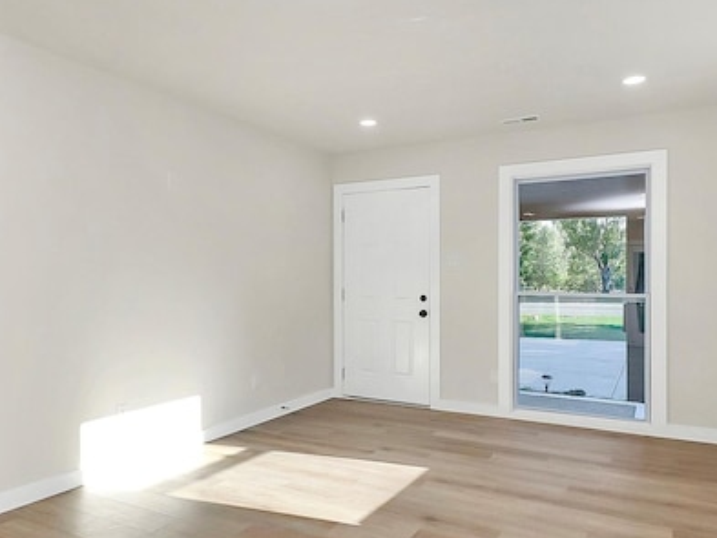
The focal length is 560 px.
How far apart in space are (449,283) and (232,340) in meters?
2.09

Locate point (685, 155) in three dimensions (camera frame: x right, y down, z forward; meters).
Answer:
(2.53, -0.87, 4.47)

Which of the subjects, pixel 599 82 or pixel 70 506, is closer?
pixel 70 506

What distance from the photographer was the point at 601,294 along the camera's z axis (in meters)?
4.89

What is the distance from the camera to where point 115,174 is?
361cm

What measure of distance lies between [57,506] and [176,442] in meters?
1.02

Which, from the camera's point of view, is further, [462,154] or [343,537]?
[462,154]

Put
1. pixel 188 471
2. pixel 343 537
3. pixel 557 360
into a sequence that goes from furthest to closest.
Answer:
1. pixel 557 360
2. pixel 188 471
3. pixel 343 537

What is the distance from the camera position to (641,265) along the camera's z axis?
4721 millimetres

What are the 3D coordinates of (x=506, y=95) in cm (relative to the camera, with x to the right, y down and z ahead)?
(104, -122, 406)

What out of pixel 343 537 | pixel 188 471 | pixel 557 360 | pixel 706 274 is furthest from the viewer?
pixel 557 360

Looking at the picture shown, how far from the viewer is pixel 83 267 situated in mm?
3380

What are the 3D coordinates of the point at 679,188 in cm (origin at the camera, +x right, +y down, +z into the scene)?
(251, -62, 449)

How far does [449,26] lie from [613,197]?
2640 millimetres

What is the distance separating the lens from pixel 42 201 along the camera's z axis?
10.4 feet

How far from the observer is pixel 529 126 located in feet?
16.0

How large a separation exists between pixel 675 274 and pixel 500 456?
2.05 meters

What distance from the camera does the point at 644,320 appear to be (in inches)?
184

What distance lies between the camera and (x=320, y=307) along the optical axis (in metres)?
5.75

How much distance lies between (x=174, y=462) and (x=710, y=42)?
4.15 metres

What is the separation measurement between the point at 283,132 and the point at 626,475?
3.77m

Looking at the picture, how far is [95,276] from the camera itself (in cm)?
345
